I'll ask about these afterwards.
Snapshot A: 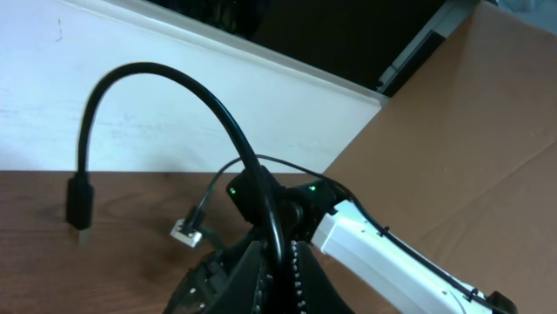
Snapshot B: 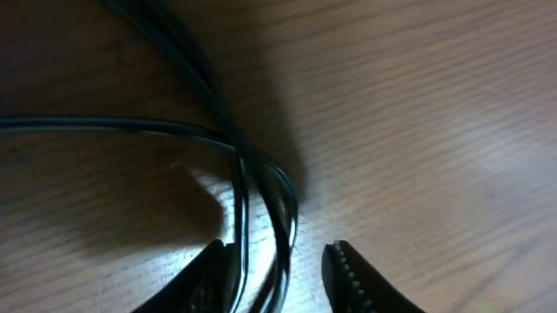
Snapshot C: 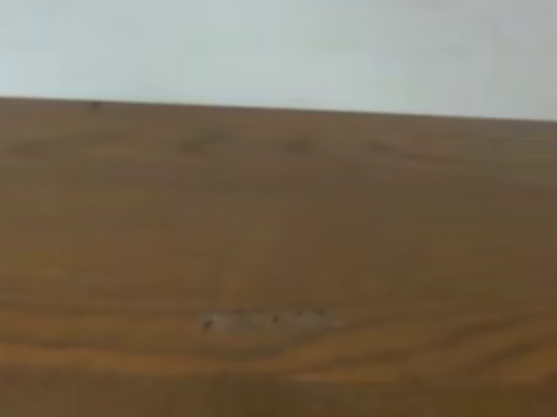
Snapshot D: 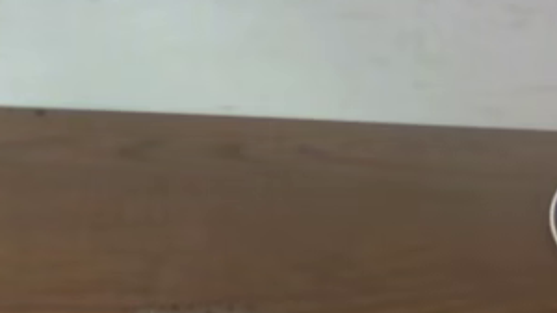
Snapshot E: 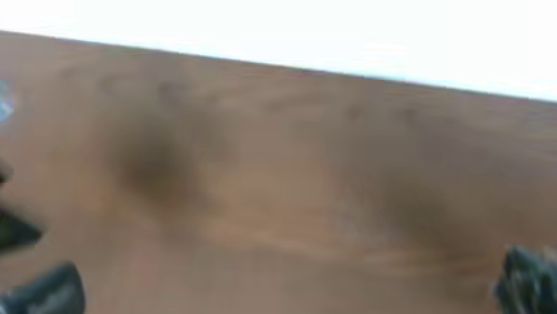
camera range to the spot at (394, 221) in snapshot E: 23.2 inches
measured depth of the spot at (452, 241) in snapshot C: 17.5 inches
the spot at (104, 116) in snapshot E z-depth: 27.7 inches
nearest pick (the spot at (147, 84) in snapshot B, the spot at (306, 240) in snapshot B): the spot at (147, 84) in snapshot B
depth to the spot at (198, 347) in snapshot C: 13.2 inches
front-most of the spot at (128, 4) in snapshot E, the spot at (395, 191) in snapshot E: the spot at (395, 191) in snapshot E
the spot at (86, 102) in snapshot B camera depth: 2.9 inches
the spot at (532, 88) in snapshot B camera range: 5.1 inches
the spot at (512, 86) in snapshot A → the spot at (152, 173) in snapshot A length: 37.8 inches
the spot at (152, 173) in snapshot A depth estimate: 28.0 inches
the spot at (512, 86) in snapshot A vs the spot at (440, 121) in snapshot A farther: the spot at (440, 121) in snapshot A
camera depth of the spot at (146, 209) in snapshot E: 23.8 inches
